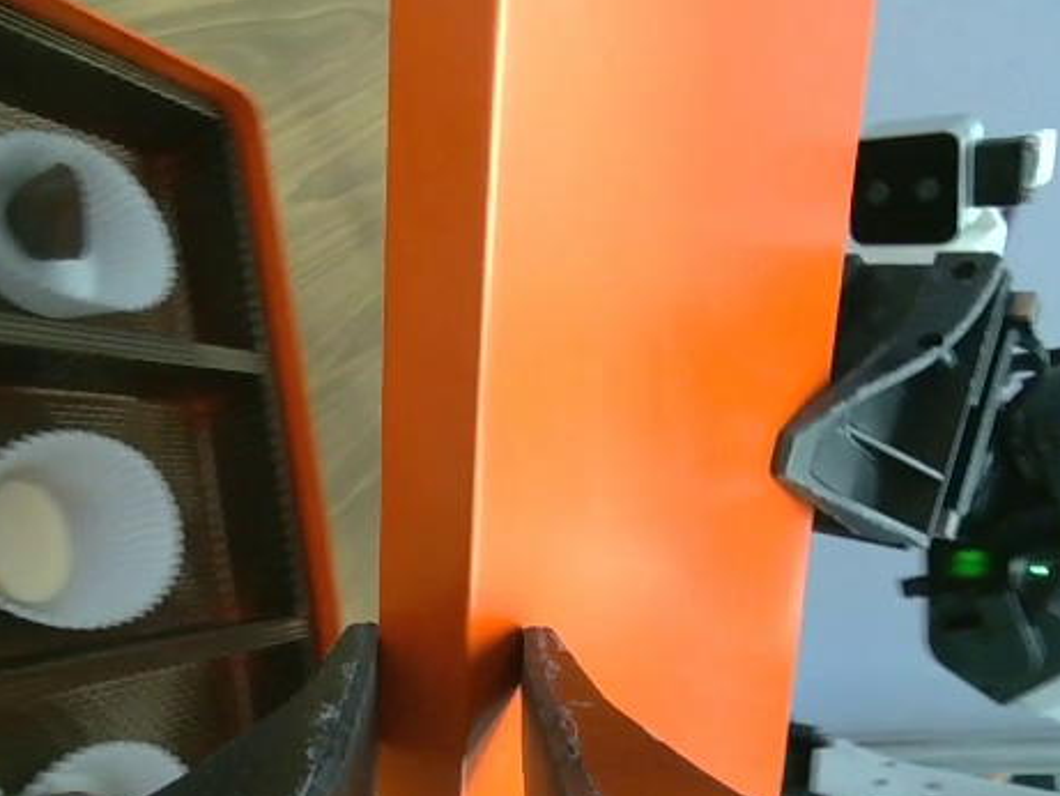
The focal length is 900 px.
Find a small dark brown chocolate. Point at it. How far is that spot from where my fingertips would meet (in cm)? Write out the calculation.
Where the fingertips would meet: pixel (446, 635), depth ≈ 14.9 cm
Small dark brown chocolate: pixel (44, 210), depth ≈ 30.8 cm
Forward = object depth - fingertip depth = 30.8 - 14.9 = 15.9 cm
Right of the fingertips ≈ -13.9 cm
Down from the fingertips ≈ -12.7 cm
Total distance = sqrt(forward^2 + right^2 + down^2) = sqrt(15.9^2 + (-13.9)^2 + (-12.7)^2) = 24.6 cm
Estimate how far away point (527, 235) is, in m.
0.13
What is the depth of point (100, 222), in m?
0.33
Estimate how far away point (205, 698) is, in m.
0.35
